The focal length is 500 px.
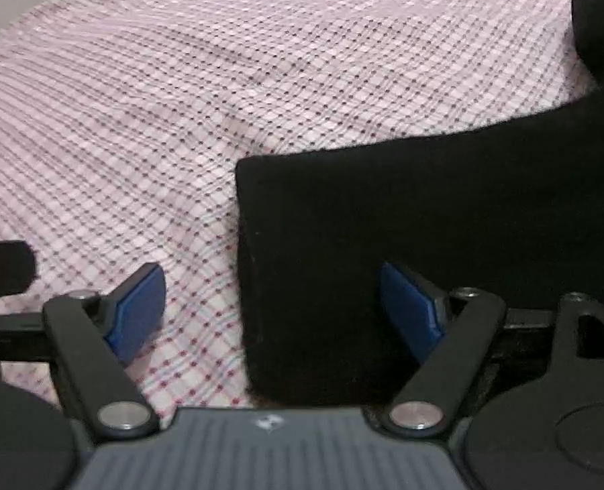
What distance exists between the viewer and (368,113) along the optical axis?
22.7cm

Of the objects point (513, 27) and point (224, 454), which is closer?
point (224, 454)

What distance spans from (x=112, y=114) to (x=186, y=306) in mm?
138

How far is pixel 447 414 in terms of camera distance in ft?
0.204

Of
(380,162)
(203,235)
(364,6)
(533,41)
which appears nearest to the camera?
(380,162)

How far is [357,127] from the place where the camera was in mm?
221

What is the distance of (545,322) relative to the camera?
3.51 inches

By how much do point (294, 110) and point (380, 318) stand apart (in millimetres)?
132

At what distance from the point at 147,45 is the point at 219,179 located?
5.41 inches

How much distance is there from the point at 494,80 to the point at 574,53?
0.215ft

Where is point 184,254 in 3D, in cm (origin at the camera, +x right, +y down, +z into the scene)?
(-4.5, 0.4, 18.8)

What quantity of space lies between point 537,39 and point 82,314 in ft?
0.915

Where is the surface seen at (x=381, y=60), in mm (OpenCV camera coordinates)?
(44, -98, 253)

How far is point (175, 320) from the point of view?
166 millimetres

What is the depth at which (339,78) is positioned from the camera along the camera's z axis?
0.811 feet

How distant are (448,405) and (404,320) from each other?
0.053m

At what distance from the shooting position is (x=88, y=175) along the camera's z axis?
22.2 centimetres

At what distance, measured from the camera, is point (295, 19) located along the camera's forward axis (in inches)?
11.57

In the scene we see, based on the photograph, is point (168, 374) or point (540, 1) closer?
point (168, 374)

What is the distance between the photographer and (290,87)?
248 millimetres

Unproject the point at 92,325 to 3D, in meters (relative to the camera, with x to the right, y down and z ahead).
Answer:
(-0.037, 0.015, 0.082)

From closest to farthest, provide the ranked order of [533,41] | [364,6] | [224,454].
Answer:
[224,454] → [533,41] → [364,6]

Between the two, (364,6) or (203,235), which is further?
(364,6)
